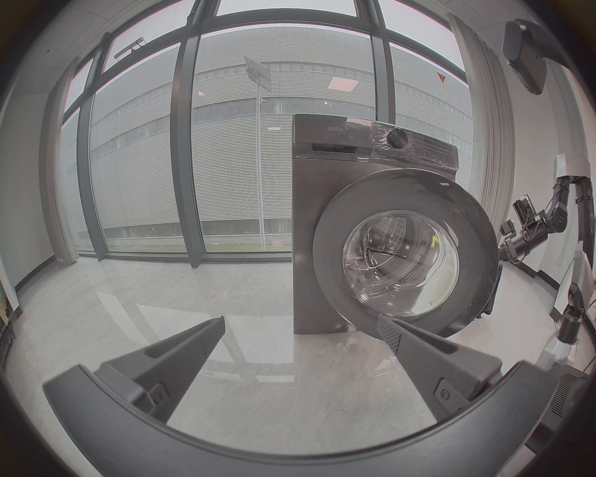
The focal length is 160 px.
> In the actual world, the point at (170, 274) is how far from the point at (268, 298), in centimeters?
about 85.8 centimetres
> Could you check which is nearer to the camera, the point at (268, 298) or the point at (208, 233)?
the point at (268, 298)
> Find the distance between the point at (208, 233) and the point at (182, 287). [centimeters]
about 49.5 centimetres
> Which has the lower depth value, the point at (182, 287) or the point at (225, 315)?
the point at (225, 315)
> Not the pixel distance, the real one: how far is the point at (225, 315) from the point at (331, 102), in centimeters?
about 150.7 centimetres
